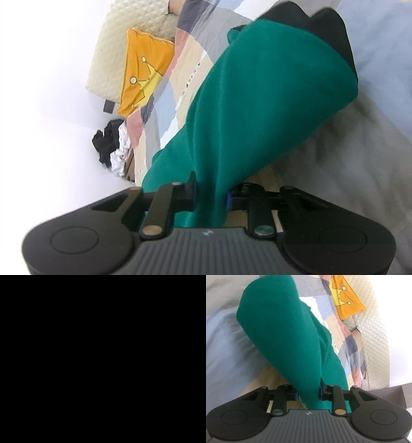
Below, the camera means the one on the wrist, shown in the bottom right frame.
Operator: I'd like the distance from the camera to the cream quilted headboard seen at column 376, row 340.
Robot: Approx. 113.4 centimeters
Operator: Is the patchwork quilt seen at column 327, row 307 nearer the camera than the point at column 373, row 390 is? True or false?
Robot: True
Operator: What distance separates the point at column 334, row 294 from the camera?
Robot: Approx. 86.3 centimeters
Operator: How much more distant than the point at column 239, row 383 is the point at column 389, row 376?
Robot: Approx. 109.4 centimeters
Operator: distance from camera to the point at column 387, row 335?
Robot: Approx. 105.8 centimeters
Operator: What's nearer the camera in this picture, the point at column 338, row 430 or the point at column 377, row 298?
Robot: The point at column 338, row 430
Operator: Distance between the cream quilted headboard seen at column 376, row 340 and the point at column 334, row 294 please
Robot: Approx. 76.6 centimeters
